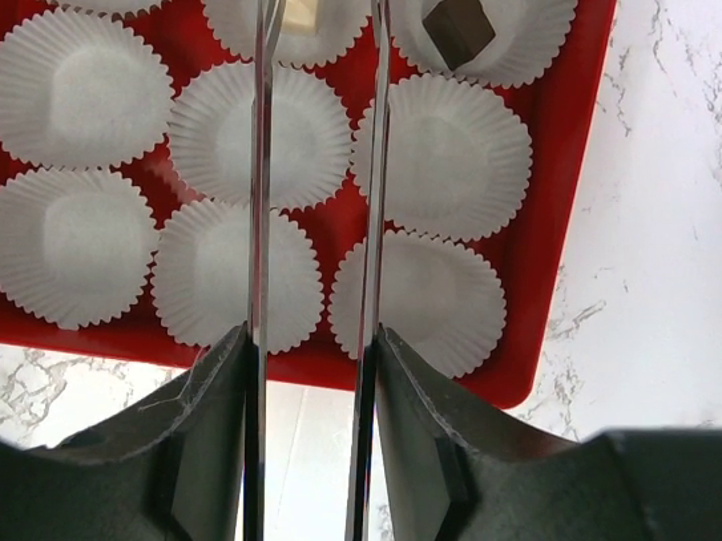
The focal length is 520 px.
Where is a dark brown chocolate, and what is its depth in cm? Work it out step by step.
Position in the image: (458, 25)
Endpoints: (443, 0), (476, 55)
Size in the image = √((476 − 443)² + (55 − 0)²) = 64 px
True size ≈ 2.6 cm
Depth = focal length × true size / size in the image = 520 × 2.6 / 64 = 21.1 cm
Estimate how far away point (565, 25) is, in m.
0.21
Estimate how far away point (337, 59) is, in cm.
22.6
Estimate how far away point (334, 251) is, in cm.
24.1
